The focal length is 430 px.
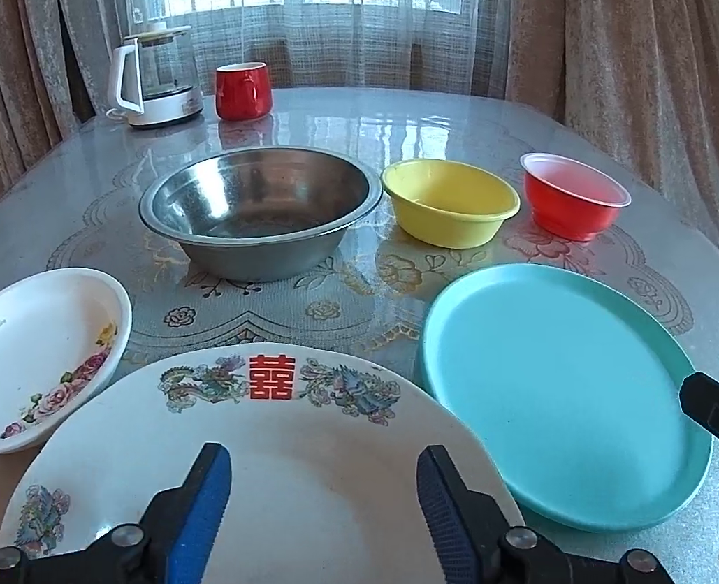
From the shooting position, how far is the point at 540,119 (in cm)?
77.9

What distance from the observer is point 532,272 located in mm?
304

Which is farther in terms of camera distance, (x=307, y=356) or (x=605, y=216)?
(x=605, y=216)

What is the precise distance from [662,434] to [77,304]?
379 millimetres

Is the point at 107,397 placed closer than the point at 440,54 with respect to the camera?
Yes

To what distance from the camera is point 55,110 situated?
2.641ft

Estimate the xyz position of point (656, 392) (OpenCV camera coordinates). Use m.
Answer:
(0.196, 0.059, 0.225)

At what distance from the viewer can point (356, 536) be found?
147 mm

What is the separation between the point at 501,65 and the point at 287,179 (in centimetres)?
94.0

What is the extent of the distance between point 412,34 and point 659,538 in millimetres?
1190

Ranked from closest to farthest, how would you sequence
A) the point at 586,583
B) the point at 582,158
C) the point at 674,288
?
the point at 586,583 → the point at 674,288 → the point at 582,158

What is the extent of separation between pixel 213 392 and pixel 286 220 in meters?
0.210

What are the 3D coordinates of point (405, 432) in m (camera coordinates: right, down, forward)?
(0.019, 0.055, 0.164)

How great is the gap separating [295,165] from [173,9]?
96.6cm

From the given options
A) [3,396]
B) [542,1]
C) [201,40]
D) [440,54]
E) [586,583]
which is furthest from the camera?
[440,54]

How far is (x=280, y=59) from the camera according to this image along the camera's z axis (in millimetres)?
1037

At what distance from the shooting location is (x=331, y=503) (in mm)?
157

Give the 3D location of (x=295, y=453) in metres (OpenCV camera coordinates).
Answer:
(-0.026, 0.067, 0.169)

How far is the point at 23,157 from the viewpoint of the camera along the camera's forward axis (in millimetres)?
949

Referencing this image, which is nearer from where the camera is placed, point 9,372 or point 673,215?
point 9,372

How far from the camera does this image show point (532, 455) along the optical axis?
189 mm

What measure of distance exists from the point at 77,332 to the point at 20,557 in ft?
0.708

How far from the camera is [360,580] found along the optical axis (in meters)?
0.134
